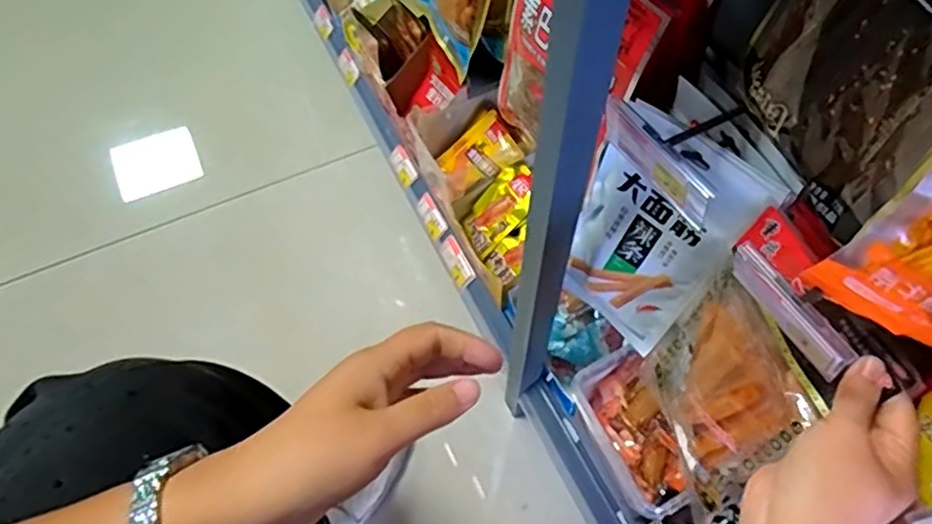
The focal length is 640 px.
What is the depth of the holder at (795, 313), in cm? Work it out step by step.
Edge pixels: (736, 250), (844, 369)
Real size ~ 9.1 cm
Size in the image = sqrt((844 - 736)**2 + (369 - 250)**2) = 161 px
Depth = focal length * real size / size in the image = 640 * 9.1 / 161 = 36.2 cm
